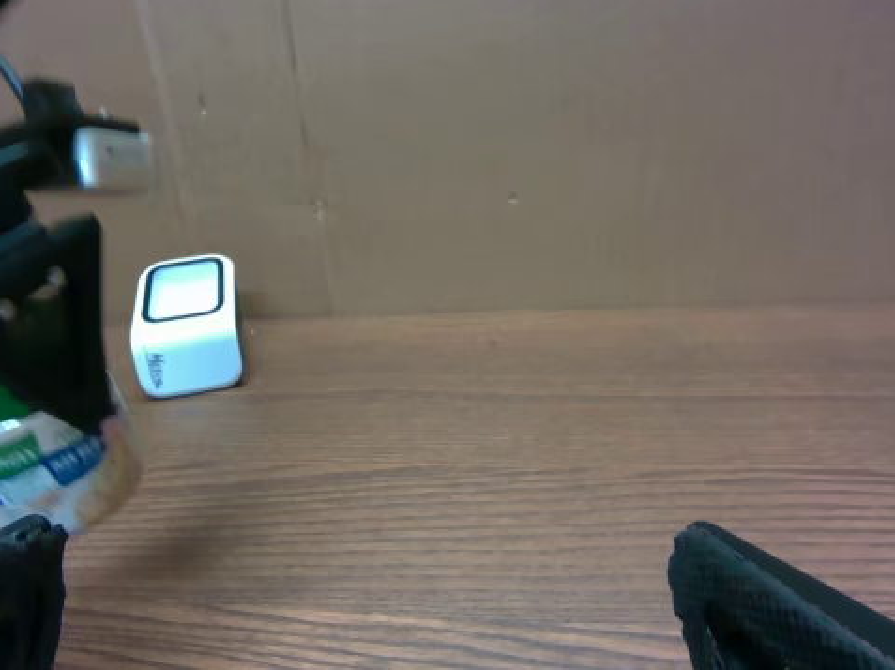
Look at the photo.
Prompt: How much further along its pointing direction must the tool tip go to reach the level of the bottle seen at x=32, y=466?
Response: approximately 10.9 centimetres

Prompt: what sideways move puts the gripper in line with the bottle seen at x=32, y=466?
Response: left by 13.0 centimetres

